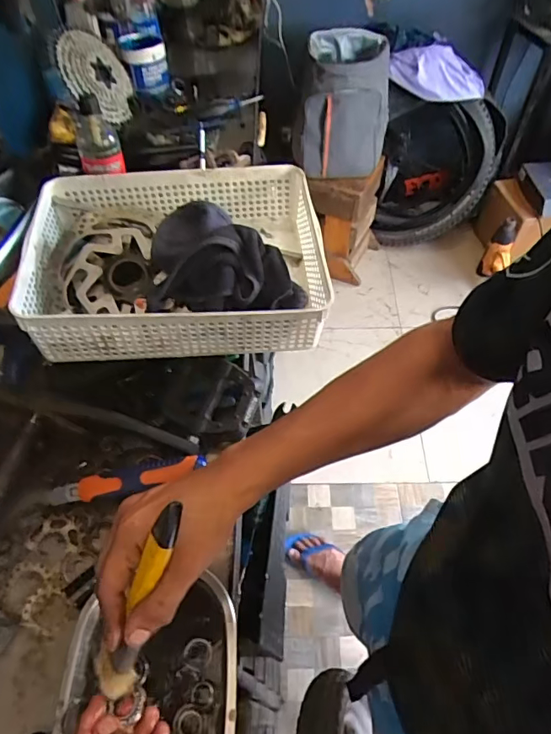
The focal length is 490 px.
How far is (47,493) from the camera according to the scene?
0.558 meters

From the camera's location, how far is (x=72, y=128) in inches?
36.18

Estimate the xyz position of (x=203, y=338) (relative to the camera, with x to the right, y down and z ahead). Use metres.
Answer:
(-0.078, -0.031, 0.530)

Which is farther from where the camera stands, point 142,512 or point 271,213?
point 271,213

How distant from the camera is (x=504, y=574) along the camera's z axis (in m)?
0.300

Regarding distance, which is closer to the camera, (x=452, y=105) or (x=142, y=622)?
(x=142, y=622)

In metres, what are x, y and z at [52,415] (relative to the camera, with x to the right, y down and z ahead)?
(-0.242, 0.053, 0.531)

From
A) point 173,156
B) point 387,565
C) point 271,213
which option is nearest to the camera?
point 387,565

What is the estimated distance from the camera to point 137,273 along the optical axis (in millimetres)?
597

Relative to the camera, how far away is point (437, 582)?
14.92 inches

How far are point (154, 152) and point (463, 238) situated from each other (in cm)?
139.4

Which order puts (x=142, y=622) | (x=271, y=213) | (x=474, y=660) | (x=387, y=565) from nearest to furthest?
(x=474, y=660) < (x=142, y=622) < (x=387, y=565) < (x=271, y=213)

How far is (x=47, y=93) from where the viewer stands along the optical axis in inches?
35.43

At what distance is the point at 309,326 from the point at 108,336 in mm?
212

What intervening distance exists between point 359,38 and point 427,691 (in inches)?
70.59

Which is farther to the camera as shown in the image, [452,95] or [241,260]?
[452,95]

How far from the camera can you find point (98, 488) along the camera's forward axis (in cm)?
53.6

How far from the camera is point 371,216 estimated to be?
6.224 ft

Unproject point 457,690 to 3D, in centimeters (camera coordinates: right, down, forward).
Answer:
(10.8, 19.3, 29.1)

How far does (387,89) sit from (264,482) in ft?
4.915

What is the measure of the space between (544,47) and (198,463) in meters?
1.774

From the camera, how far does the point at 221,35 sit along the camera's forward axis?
1.196 meters

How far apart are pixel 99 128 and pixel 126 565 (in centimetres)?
64.5
